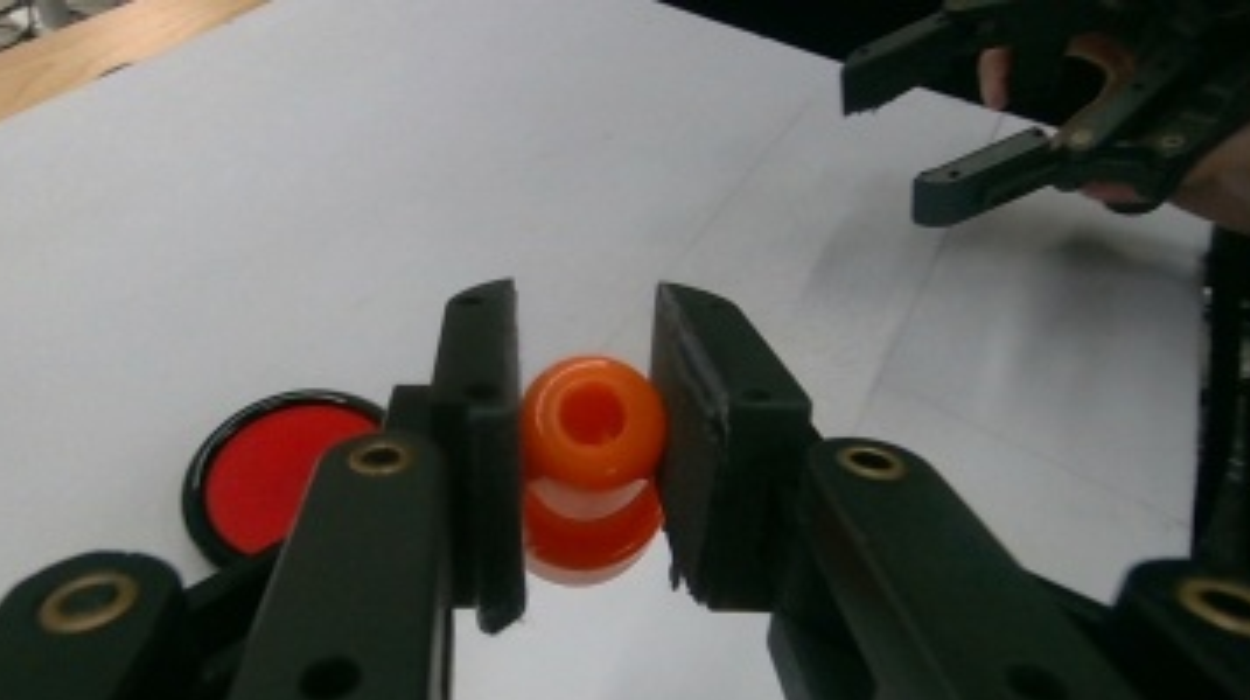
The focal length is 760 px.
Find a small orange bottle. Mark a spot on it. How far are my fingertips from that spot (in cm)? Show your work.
Where the fingertips would meet: pixel (565, 387), depth ~ 10.8 cm
Small orange bottle: pixel (589, 407), depth ~ 10.6 cm
Forward = object depth - fingertip depth = 10.6 - 10.8 = -0.2 cm
Right of the fingertips ~ 0.3 cm
Down from the fingertips ~ 0.3 cm
Distance = sqrt(forward**2 + right**2 + down**2) = sqrt((-0.2)**2 + 0.3**2 + 0.3**2) = 0.5 cm
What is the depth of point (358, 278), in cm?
29.7
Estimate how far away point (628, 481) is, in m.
0.102
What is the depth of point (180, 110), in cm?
36.2
